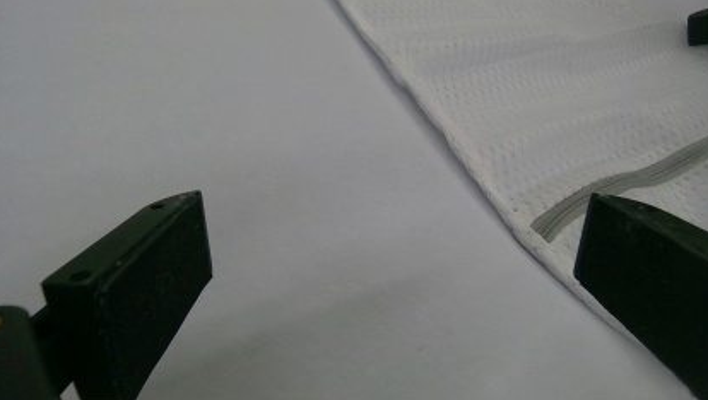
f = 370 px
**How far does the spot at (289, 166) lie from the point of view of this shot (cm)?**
Around 17.1 centimetres.

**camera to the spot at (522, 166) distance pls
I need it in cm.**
Close to 19.5 centimetres.

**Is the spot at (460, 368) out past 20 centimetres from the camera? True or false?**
false

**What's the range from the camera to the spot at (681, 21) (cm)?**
It's roughly 36.1 centimetres from the lens.

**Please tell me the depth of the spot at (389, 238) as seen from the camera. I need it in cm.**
Looks like 15.9 centimetres.

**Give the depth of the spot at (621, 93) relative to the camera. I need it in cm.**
The camera is 26.1 centimetres from the spot at (621, 93).

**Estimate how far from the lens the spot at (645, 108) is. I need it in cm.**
I'd estimate 25.5 centimetres.

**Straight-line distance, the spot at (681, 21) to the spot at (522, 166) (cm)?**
They're about 32.5 centimetres apart.

